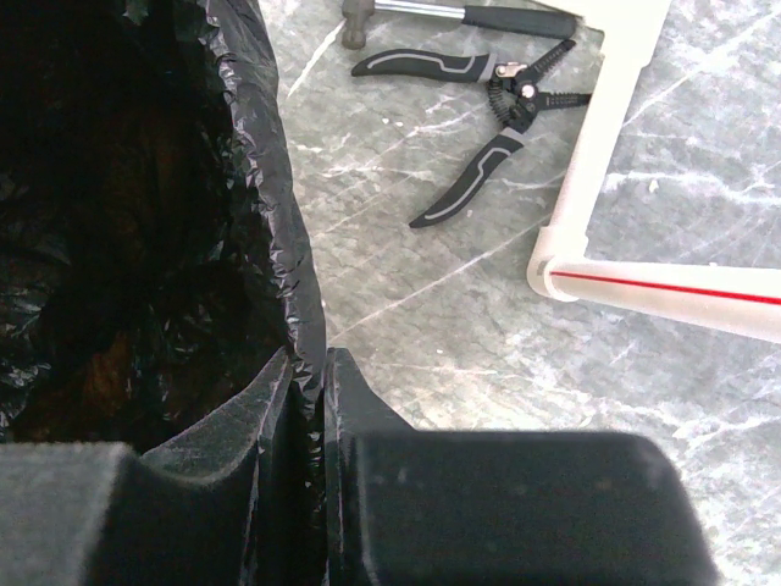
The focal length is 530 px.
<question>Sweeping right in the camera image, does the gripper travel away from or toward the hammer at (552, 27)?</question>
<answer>Toward</answer>
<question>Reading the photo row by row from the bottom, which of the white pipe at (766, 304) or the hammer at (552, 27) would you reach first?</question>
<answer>The white pipe</answer>
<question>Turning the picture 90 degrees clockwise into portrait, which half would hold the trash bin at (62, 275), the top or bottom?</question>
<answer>Top</answer>
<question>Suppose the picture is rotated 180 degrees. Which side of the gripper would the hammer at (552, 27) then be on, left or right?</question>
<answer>Left</answer>
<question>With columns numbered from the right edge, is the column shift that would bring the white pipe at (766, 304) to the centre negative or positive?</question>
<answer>Positive</answer>
